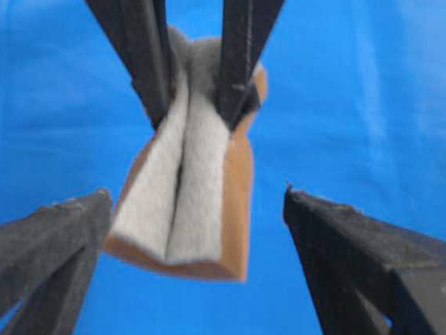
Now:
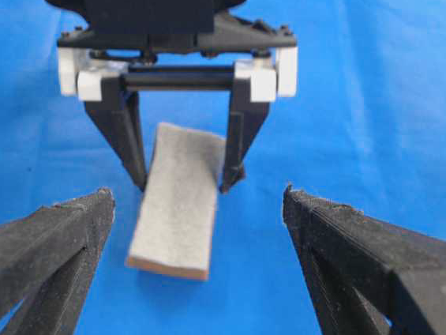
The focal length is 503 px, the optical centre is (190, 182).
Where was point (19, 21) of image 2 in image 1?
out of view
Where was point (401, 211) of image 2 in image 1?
[412, 206]
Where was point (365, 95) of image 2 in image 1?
[376, 66]
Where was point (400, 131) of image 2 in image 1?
[415, 111]
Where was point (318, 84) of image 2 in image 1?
[323, 51]
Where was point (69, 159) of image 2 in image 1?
[37, 140]
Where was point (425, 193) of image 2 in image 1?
[439, 186]
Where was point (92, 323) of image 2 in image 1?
out of view
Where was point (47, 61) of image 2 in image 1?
[7, 18]
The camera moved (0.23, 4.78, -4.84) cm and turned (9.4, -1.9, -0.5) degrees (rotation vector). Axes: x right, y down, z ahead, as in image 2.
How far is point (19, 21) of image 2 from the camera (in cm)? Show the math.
Same point in image 1: out of view, so can't triangulate
Depth by eye ≈ 48.5 cm
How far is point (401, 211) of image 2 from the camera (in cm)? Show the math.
Same point in image 1: (412, 206)
Lens distortion: small
Corrected for the turn = (412, 206) rotated by (-9.4, 1.9, 0.5) degrees = (437, 293)
Shift in y = 293 − 211 = 82 px
Pixels from centre = 293 − 182 = 111 px
Depth = (focal length × move down − pixels from centre × move ahead) ÷ shift = (503 × 4.78 − 111 × (-4.84)) ÷ 82 = (2404.34 − (-537.24)) ÷ 82 = 2941.58 ÷ 82 = 35.9 cm
